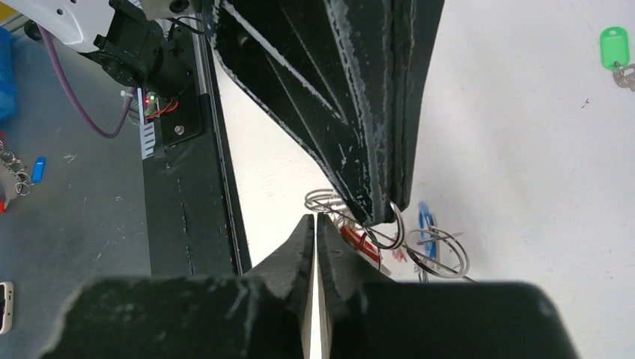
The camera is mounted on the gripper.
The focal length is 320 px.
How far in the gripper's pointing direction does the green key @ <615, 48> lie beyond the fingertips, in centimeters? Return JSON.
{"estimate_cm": 23.5}
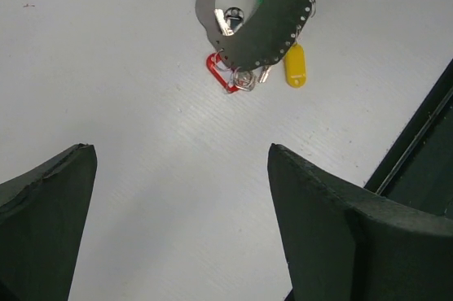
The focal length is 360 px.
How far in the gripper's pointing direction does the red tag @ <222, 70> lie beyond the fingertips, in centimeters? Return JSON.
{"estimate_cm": 19.6}
